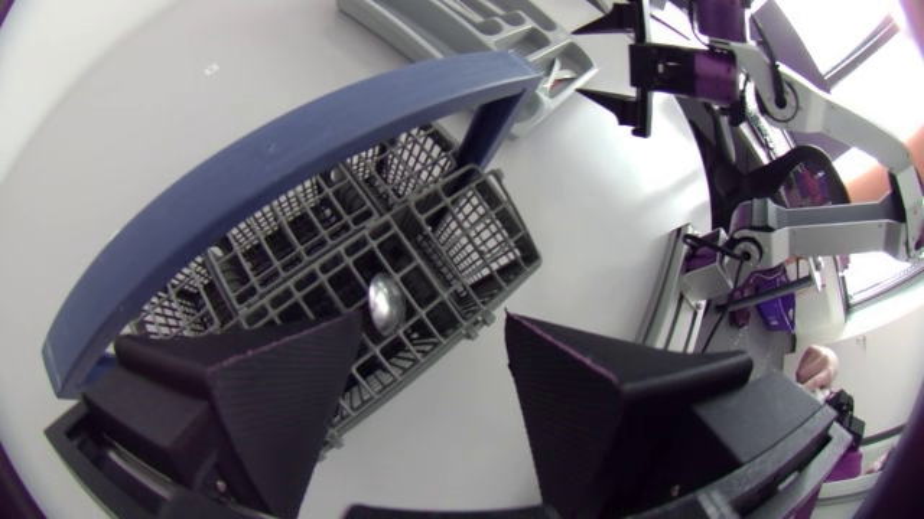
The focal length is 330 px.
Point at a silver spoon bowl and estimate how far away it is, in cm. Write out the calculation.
Position in the image: (384, 300)
Opposite edges: (380, 274), (392, 335)
Size in the image = √((392 − 380)² + (335 − 274)²) = 62 px
Actual size ≈ 2.7 cm
Depth = focal length × actual size ÷ size in the image = 330 × 2.7 ÷ 62 = 14.4 cm
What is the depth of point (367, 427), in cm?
23.1
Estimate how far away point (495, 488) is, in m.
0.238
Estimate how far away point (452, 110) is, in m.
0.090
